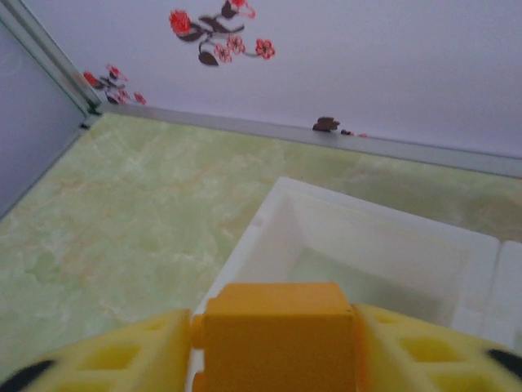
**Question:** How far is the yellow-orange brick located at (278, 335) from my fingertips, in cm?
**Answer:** Looks like 1.3 centimetres.

